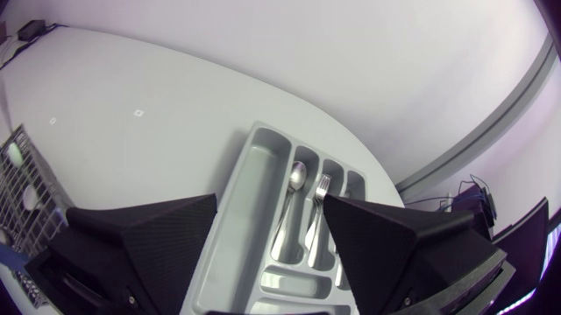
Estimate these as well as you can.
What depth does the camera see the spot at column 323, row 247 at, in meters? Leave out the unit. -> 0.328
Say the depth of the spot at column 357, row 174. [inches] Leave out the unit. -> 16.6
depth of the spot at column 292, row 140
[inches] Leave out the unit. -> 15.3
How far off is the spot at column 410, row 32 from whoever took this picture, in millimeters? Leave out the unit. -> 378
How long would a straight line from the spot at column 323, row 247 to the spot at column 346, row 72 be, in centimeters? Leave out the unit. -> 46.5
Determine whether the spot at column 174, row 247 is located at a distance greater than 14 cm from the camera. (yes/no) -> No
